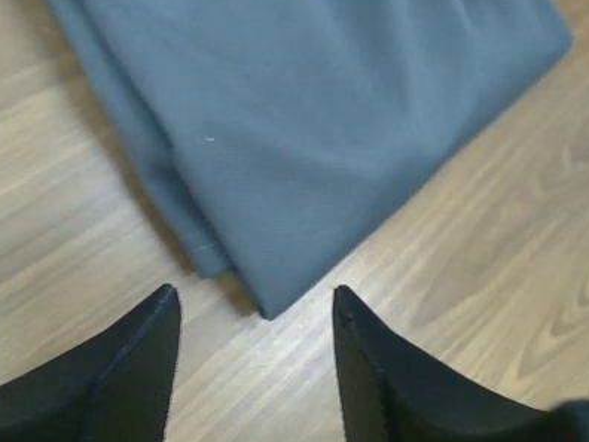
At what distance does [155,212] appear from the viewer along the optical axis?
24.6 centimetres

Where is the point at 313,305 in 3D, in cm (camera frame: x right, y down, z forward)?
(0.9, 4.0, 27.3)

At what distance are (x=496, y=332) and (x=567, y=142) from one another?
0.13 m

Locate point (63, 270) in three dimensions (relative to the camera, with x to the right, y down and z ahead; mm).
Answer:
(-91, 19, 226)

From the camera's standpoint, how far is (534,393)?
0.33m

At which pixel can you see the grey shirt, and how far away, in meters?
(289, 85), 0.248 meters

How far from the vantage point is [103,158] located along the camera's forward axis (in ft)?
0.78

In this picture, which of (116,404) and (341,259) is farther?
(341,259)

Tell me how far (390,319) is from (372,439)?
207 mm

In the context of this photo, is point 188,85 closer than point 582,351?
Yes

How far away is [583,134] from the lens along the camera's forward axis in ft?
1.22

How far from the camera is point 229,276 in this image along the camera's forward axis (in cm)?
25.7

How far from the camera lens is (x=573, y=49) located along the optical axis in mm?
378

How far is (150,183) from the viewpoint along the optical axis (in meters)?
0.23

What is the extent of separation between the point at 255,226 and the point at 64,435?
0.16 metres

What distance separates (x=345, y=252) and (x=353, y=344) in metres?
0.15

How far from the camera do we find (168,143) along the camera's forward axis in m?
0.22

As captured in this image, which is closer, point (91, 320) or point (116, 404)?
point (116, 404)
